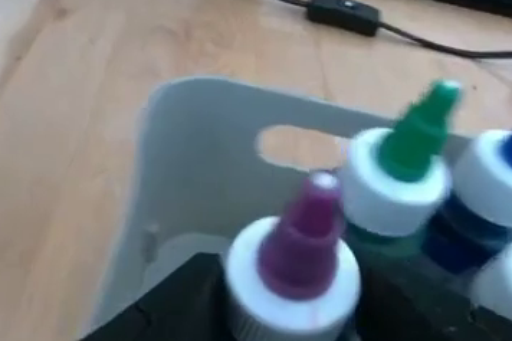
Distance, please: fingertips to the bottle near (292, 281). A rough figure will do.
Distance is 2 cm.
